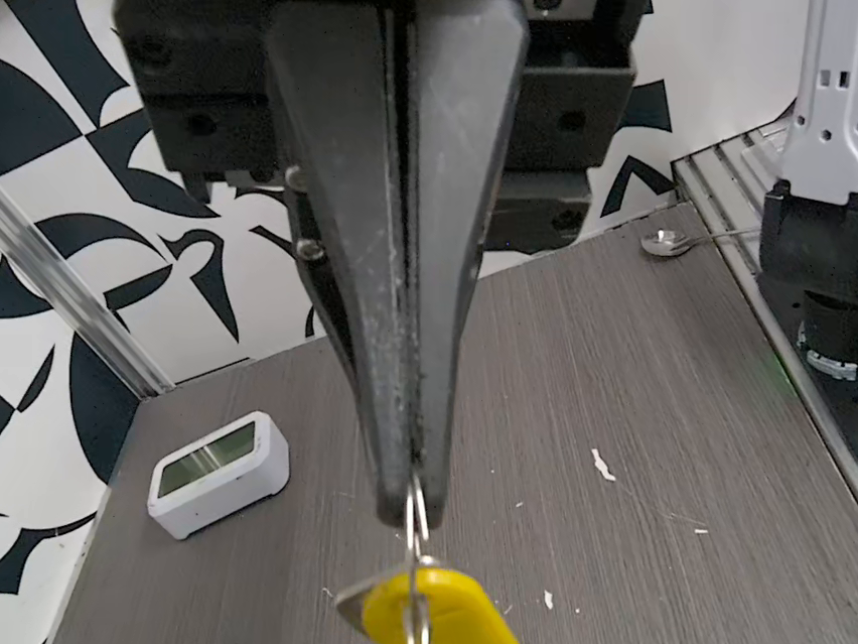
The width across the white clock works out to 3.2 inches.
Judging from the image, the white clock is about 5.9 inches long.
Along the camera's viewing axis, the yellow tag is 4.4 inches out.
